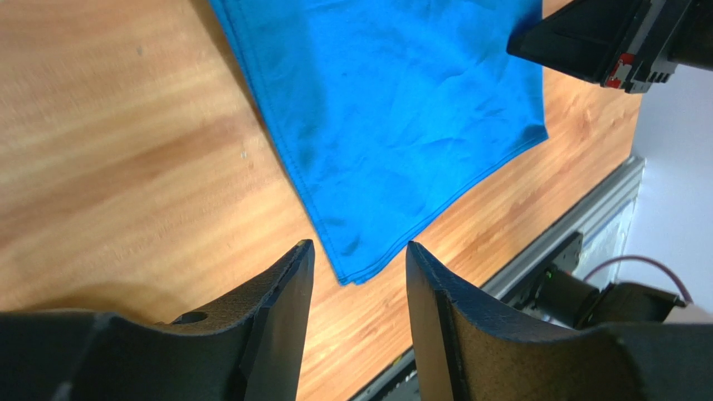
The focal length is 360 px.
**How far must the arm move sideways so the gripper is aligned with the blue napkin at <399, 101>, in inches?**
right 1.0

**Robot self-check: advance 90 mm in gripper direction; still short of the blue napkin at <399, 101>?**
yes

